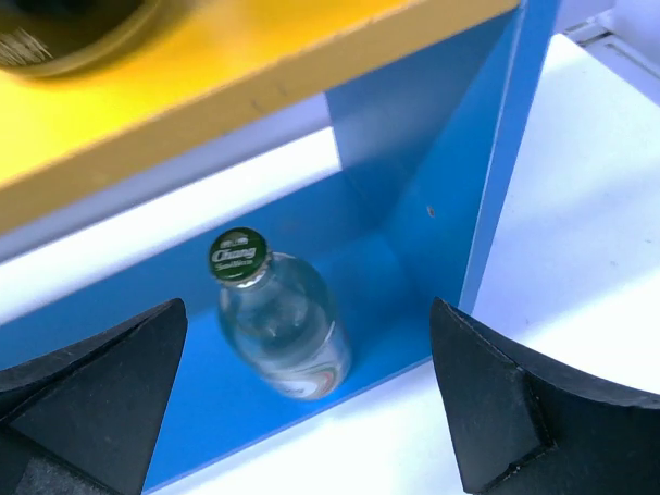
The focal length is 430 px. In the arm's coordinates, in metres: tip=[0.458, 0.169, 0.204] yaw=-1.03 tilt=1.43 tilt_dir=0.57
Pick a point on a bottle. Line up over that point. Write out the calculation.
Bottle: pixel (276, 309)
Going straight down, the gripper lands at: (372, 418)
Offset right in the picture ≈ -0.026 m
Offset up in the picture ≈ 0.024 m
Picture right, in the arm's axes = (cos(yaw), sin(yaw)) = (cos(-1.03), sin(-1.03)) = (0.515, -0.857)
Picture up, in the arm's axes = (-sin(yaw), cos(yaw)) = (0.857, 0.515)
Move = offset right * picture right + offset up * picture up = -0.026 * (0.515, -0.857) + 0.024 * (0.857, 0.515) = (0.007, 0.035) m
Target = tip + move = (0.458, 0.169) + (0.007, 0.035) = (0.465, 0.204) m
Length of the move = sqrt(0.007^2 + 0.035^2) = 0.036 m
Lined up to begin with (within 0.02 m)? 0.036 >= 0.02, so no
